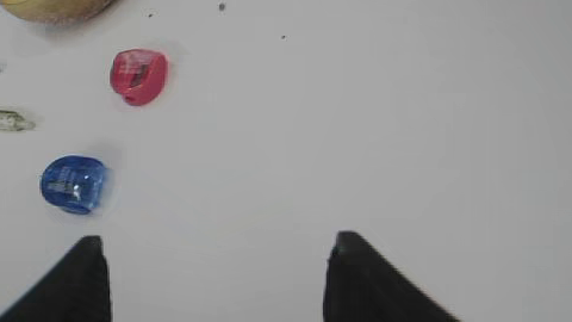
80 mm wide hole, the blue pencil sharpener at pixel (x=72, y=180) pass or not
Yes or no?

yes

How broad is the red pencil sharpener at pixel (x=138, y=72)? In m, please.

0.038 m

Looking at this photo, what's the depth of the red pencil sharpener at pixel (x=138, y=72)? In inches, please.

15.9 in

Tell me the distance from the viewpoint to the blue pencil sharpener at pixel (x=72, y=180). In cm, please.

38.2 cm

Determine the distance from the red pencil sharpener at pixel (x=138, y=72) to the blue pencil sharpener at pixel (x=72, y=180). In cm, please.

8.7 cm

